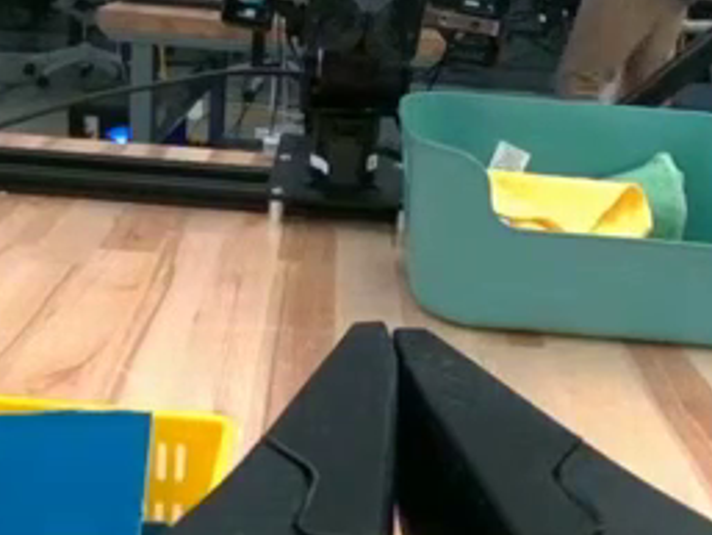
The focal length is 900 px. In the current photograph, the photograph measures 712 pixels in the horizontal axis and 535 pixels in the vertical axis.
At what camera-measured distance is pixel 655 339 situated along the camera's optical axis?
0.584 m

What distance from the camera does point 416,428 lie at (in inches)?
3.43

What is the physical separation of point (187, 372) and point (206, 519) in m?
0.449

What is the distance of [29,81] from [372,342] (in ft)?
15.547

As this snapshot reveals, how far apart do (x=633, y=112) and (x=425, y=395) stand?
647mm

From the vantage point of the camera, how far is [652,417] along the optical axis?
0.502 metres

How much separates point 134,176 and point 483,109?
1.005 feet

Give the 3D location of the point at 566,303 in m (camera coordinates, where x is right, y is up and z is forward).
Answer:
(0.130, -0.022, 0.568)

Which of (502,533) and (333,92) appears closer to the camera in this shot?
(502,533)

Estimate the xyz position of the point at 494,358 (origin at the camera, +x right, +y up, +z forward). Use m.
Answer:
(0.083, -0.055, 0.553)

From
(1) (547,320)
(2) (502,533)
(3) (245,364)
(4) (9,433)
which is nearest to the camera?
(2) (502,533)

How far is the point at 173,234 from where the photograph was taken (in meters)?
0.698

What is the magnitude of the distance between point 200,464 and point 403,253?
12.18 inches

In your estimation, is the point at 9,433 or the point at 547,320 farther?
the point at 547,320

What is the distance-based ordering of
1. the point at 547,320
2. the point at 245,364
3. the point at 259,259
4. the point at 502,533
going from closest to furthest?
1. the point at 502,533
2. the point at 245,364
3. the point at 547,320
4. the point at 259,259

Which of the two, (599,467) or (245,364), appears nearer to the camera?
(599,467)

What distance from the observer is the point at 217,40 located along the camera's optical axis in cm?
196.3

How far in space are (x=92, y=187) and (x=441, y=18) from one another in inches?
13.42

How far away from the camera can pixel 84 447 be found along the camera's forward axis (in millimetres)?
310

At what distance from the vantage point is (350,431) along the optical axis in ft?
0.254

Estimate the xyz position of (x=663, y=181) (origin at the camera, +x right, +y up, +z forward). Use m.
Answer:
(0.220, 0.063, 0.653)

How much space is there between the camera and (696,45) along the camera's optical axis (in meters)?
0.727

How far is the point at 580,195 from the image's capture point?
0.611 m
